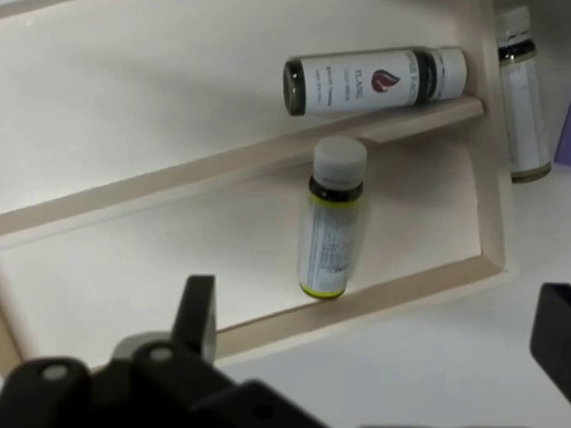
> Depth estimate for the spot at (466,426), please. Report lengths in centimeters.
Estimated at 35.4 cm.
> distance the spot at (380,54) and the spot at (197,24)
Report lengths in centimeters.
8.0 cm
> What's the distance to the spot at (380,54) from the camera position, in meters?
Approximately 0.262 m.
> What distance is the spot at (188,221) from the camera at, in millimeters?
Its depth is about 287 mm.
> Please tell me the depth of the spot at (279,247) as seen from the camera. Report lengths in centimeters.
29.8 cm or so.
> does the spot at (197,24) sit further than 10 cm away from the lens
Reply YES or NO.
YES.
